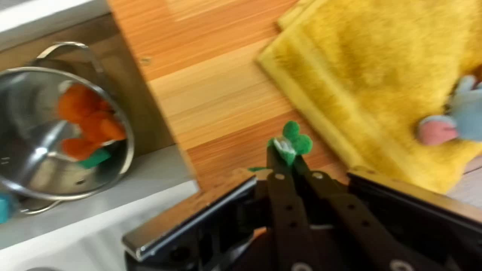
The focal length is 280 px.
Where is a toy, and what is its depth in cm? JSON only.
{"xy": [84, 109], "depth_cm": 25.5}
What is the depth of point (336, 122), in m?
0.220
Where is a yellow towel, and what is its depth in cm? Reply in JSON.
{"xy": [367, 59], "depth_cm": 20.6}
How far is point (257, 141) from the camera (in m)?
0.228
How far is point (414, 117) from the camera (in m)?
0.216
